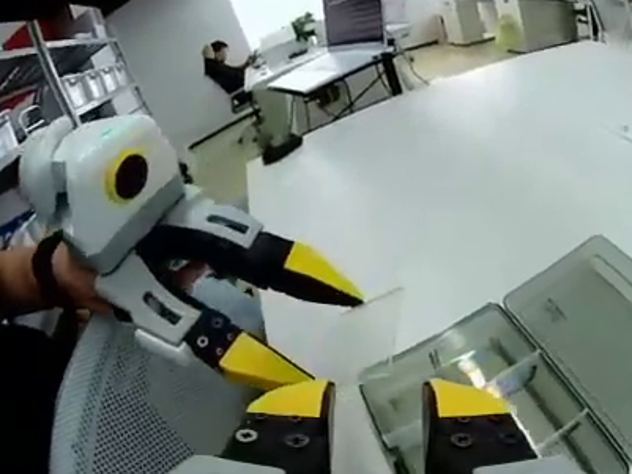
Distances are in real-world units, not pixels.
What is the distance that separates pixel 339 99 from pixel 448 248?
2583 mm

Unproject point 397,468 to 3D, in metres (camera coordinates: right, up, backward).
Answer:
(0.044, -0.141, -0.162)

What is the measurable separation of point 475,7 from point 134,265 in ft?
16.55

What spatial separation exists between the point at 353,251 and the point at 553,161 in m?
0.30

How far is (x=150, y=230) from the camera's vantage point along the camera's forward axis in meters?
0.18

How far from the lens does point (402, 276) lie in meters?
0.33

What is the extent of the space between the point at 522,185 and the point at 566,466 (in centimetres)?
39.4

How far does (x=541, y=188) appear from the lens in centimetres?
33.4

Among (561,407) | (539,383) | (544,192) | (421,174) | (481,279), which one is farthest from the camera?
(421,174)

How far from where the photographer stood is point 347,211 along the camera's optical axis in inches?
18.03

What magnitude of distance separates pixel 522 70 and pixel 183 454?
95.9 cm

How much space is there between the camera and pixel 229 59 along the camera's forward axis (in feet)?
12.49

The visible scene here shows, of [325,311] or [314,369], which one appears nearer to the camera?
[314,369]

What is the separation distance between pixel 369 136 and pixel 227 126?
419.6 cm

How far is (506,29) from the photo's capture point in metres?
2.97

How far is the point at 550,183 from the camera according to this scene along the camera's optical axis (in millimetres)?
333

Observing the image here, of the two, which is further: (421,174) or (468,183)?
(421,174)

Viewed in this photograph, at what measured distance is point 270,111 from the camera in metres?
2.51

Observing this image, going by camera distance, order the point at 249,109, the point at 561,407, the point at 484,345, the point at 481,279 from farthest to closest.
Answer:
1. the point at 249,109
2. the point at 481,279
3. the point at 484,345
4. the point at 561,407

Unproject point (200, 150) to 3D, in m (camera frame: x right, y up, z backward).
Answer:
(-1.651, 1.201, -4.403)

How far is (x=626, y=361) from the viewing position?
0.14 metres

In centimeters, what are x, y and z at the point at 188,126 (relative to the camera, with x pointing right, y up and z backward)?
(-182.5, 151.1, -424.4)

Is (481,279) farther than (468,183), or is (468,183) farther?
(468,183)
